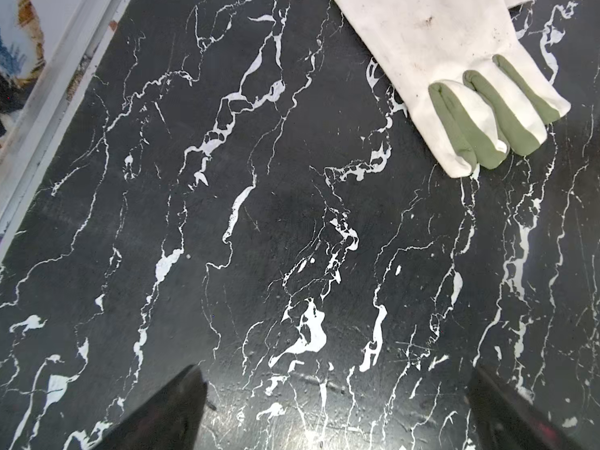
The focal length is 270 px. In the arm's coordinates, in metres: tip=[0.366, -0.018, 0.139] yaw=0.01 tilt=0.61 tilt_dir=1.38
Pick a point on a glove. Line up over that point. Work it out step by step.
Glove: at (464, 74)
Going straight down, the gripper lands at: (318, 315)
Gap right in the picture ≈ 0.132 m
Gap up in the picture ≈ 0.202 m
Picture right, in the arm's axes = (cos(yaw), sin(yaw)) = (cos(0.01), sin(0.01)) = (1.000, 0.010)
Picture up, in the arm's axes = (-sin(yaw), cos(yaw)) = (-0.010, 1.000)
Move = gap right * picture right + gap up * picture up = 0.132 * (1.000, 0.010) + 0.202 * (-0.010, 1.000) = (0.130, 0.203) m
Goal = tip + move = (0.366, -0.018) + (0.130, 0.203) = (0.496, 0.185) m
Length of the move = sqrt(0.130^2 + 0.203^2) = 0.241 m
Lined up before moving (within 0.02 m)? 0.241 >= 0.02, so no
